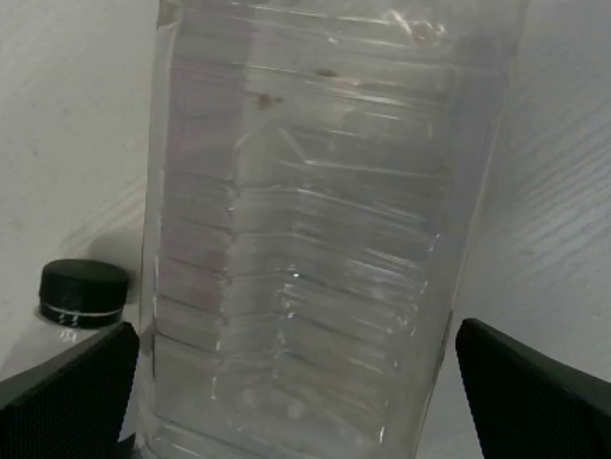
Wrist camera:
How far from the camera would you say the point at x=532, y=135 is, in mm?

I'd estimate 180 mm.

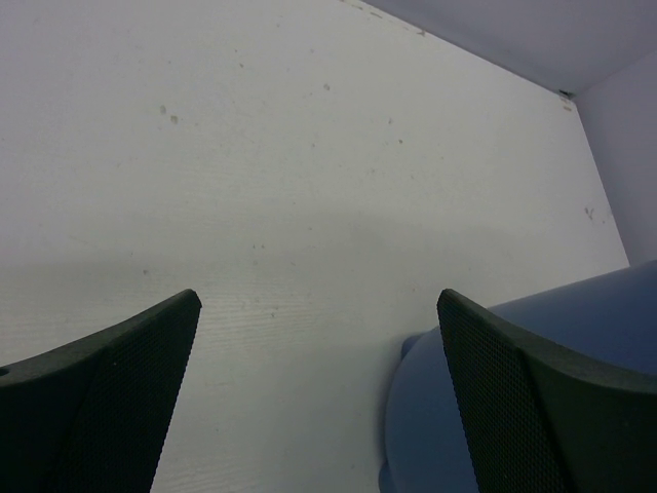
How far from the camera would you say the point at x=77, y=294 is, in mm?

I'd estimate 257 mm.

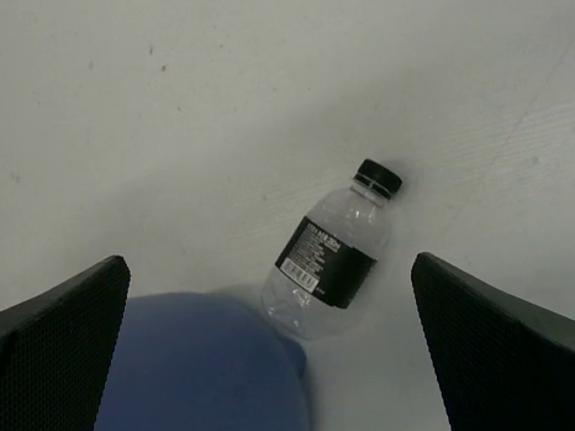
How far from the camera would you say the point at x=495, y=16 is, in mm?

I'd estimate 332 mm.

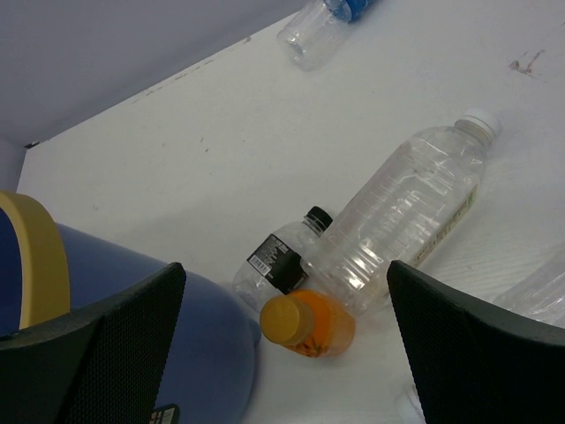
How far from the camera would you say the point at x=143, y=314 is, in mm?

I'd estimate 105 mm.

